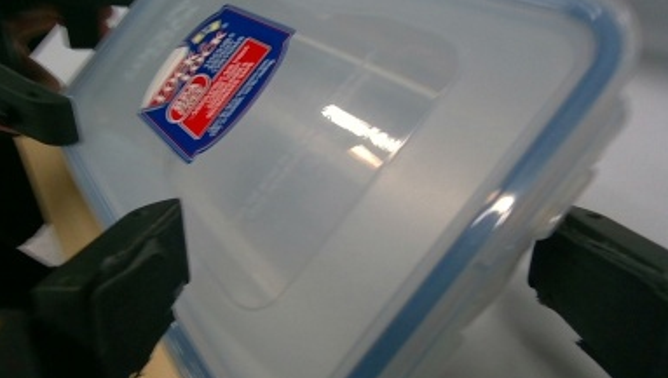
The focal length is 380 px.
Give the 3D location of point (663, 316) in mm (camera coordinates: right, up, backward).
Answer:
(52, -20, -61)

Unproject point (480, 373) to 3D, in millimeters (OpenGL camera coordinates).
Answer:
(47, -60, -122)

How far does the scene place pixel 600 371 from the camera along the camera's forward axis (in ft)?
0.36

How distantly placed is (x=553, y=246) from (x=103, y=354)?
86 millimetres

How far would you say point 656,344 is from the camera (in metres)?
0.06

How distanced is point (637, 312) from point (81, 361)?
0.301ft

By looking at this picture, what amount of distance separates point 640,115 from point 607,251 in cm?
8.7

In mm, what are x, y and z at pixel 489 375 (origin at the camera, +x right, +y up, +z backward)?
(50, -60, -121)

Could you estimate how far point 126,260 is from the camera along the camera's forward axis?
0.212 feet

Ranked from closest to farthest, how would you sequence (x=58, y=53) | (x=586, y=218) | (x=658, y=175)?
(x=586, y=218) → (x=658, y=175) → (x=58, y=53)

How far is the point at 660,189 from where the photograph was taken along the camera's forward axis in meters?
0.12

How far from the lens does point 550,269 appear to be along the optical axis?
0.265ft

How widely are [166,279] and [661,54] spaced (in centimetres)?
17.1

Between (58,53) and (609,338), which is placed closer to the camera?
(609,338)

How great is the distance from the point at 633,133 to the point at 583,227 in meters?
0.08

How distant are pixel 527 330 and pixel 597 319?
2.23 inches

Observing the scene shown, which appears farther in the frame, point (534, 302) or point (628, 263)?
point (534, 302)

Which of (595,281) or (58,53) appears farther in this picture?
(58,53)

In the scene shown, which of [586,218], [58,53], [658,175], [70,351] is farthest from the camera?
[58,53]

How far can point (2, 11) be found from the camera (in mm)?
183

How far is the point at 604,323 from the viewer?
0.07 meters

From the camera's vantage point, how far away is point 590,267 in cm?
7.2

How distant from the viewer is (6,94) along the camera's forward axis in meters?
0.14
